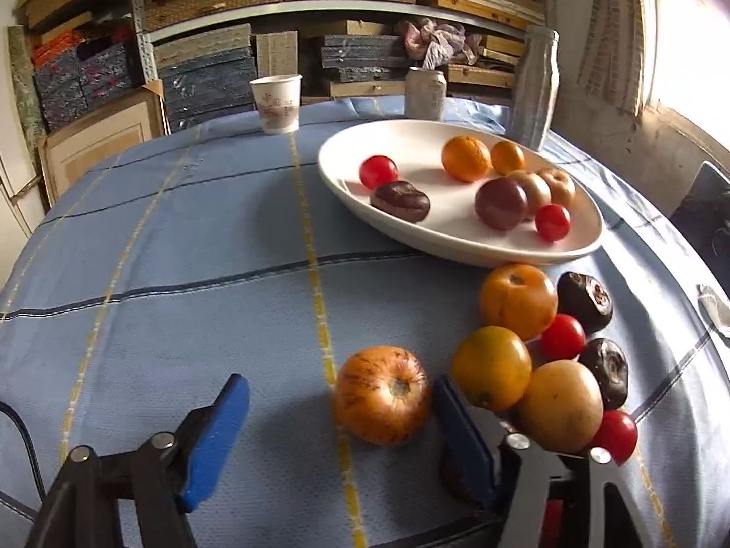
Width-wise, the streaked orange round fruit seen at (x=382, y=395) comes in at 3.7 cm.
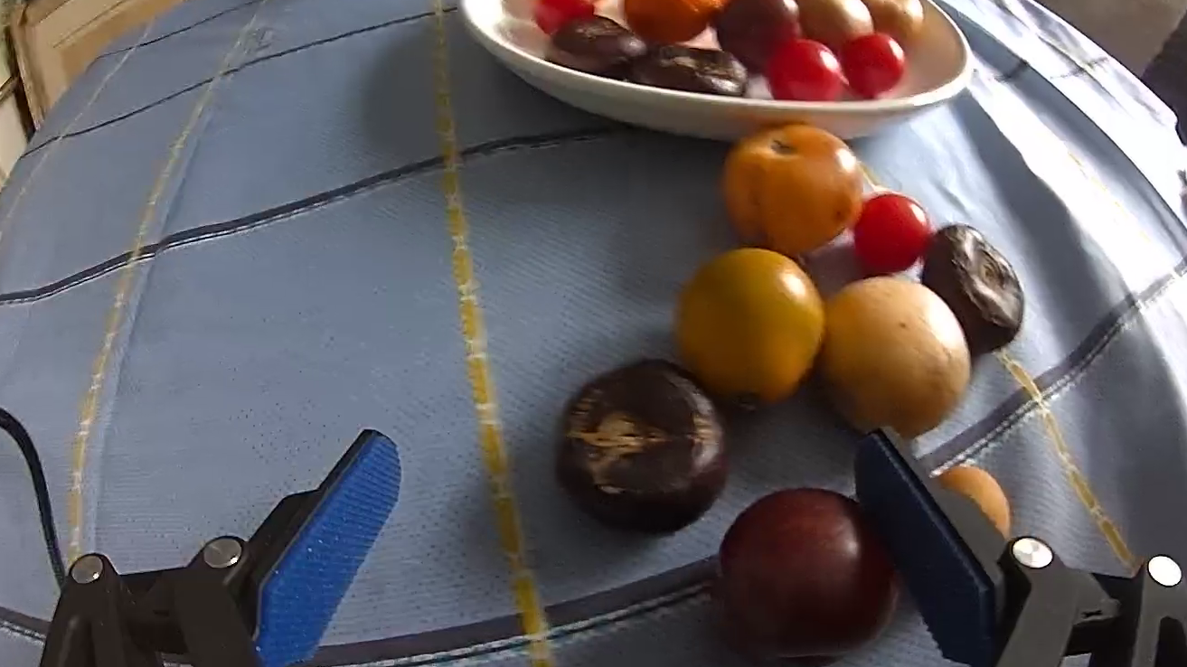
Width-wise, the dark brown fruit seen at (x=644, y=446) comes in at 3.9 cm.
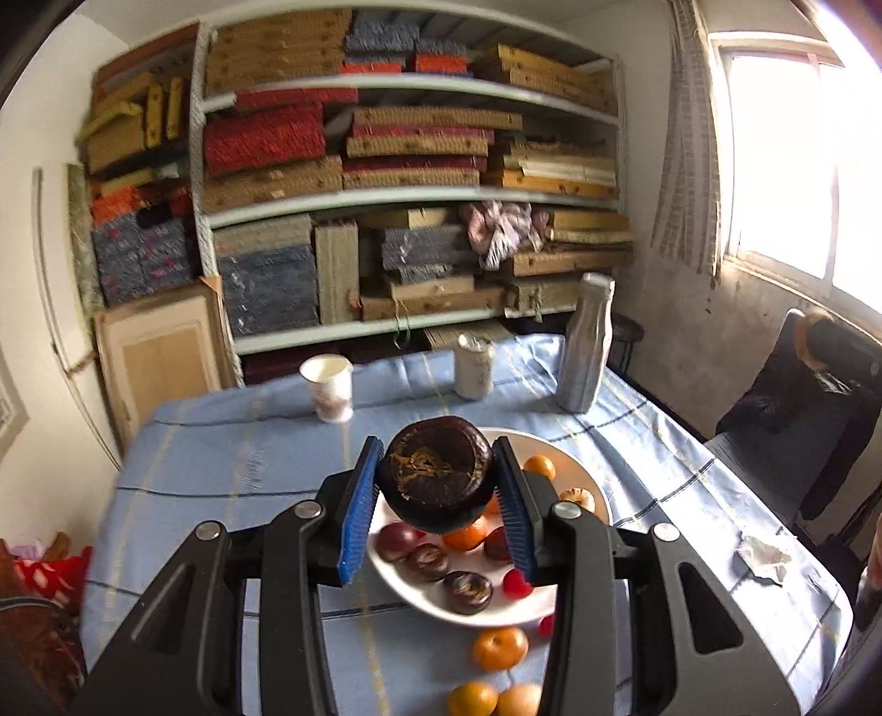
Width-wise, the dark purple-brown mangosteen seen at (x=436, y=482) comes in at 3.8 cm.
